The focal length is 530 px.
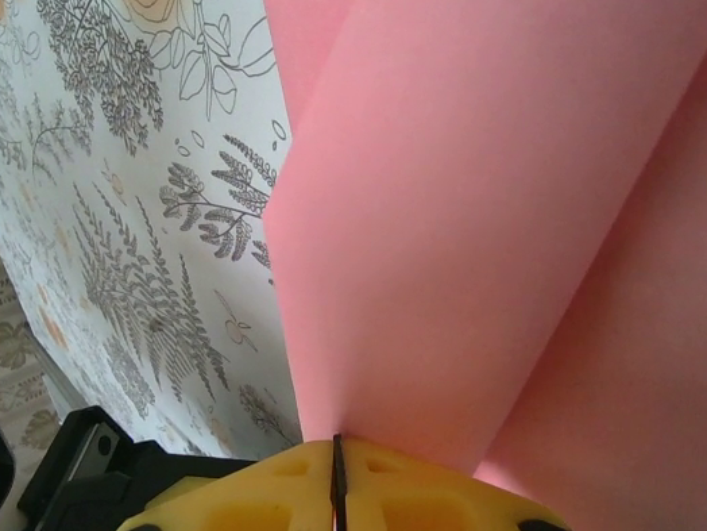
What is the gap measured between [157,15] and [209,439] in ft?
0.54

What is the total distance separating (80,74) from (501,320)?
164 millimetres

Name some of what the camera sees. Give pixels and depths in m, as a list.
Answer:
- paper plane [503,208]: 0.065 m

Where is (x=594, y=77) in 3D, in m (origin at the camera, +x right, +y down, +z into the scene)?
(0.025, -0.019, 0.055)

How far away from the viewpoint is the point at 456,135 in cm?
6.5

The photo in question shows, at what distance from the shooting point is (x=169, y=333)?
0.20 metres

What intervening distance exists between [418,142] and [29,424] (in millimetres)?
813

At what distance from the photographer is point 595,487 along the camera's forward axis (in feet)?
0.25

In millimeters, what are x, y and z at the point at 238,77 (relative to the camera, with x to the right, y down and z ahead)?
(-23, -38, 105)

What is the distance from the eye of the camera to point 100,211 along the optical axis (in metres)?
0.21

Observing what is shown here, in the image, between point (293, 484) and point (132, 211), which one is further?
point (132, 211)

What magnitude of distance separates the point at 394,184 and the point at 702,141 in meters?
0.03

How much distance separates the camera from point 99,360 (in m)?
0.34

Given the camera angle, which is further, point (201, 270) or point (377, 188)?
point (201, 270)

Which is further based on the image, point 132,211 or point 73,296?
point 73,296

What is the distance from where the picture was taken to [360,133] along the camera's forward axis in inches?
2.81

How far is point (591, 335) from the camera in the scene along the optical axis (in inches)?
2.73

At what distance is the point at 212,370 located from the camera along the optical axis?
0.18 m
